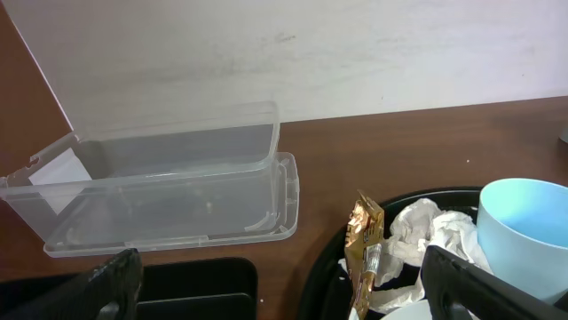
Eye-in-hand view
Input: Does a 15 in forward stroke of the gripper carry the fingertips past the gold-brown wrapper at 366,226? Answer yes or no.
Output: yes
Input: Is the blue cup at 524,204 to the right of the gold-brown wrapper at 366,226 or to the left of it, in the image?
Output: right
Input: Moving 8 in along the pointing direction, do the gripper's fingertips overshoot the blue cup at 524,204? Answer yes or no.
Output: yes
